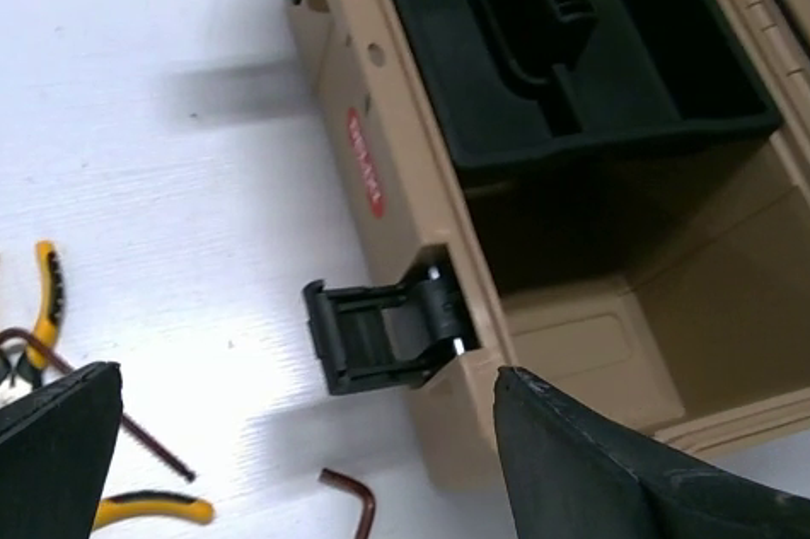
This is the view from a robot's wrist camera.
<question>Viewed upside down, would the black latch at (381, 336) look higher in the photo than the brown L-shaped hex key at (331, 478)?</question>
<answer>no</answer>
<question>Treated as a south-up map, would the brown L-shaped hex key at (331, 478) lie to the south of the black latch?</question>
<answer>no</answer>
